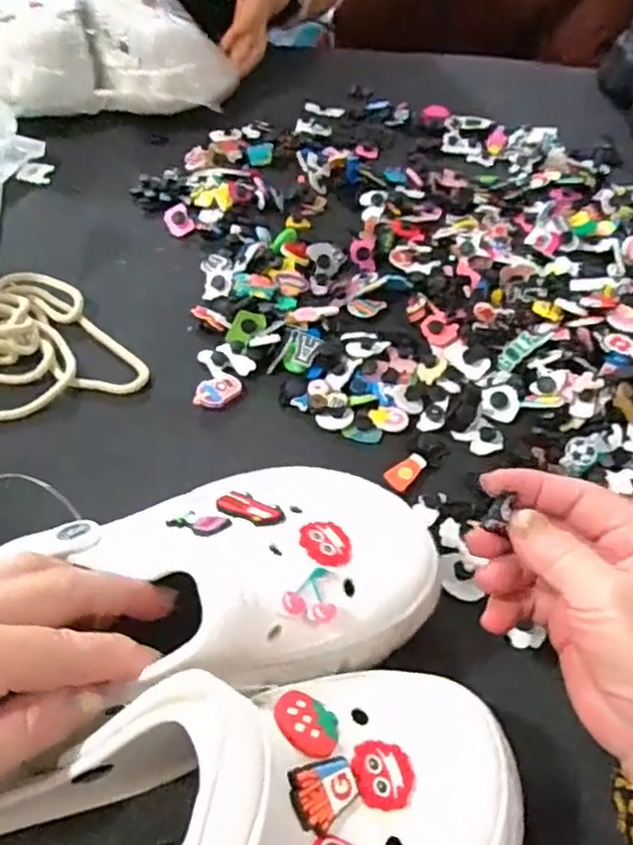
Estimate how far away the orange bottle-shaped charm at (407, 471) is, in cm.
41.6
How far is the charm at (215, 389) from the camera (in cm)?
45.5
